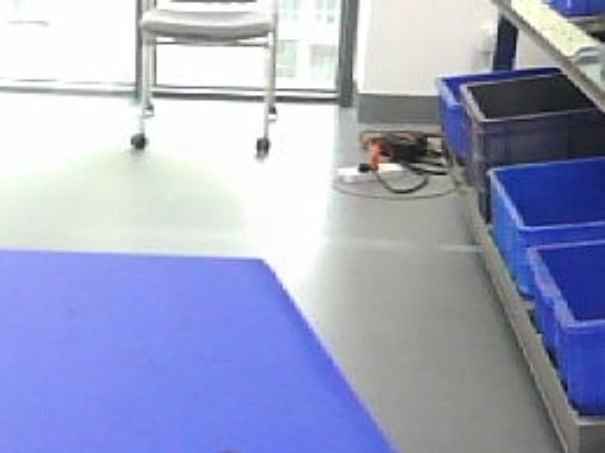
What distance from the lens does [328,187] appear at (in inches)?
146.60

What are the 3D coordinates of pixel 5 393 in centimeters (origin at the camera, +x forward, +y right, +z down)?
(10.4, -2.7, 1.5)

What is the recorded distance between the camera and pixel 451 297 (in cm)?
292.7

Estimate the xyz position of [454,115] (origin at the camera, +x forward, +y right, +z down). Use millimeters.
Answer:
(3263, 404, -299)

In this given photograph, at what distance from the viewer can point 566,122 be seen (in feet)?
9.12

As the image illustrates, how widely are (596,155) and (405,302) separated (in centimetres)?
54.9

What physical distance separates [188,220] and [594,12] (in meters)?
1.55

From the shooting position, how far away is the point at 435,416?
234.7 centimetres

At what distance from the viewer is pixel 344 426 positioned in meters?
0.11

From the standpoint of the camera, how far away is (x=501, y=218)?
8.356 ft

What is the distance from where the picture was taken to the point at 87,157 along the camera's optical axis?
398.6cm

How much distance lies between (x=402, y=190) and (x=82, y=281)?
357.9cm

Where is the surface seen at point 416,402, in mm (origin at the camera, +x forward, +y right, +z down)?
(2398, 231, 361)

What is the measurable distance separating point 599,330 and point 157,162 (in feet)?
7.61

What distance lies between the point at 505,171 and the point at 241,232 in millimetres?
916

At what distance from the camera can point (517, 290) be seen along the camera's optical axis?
2.38m

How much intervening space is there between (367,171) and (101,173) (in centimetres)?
87.8

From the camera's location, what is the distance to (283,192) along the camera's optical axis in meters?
3.69
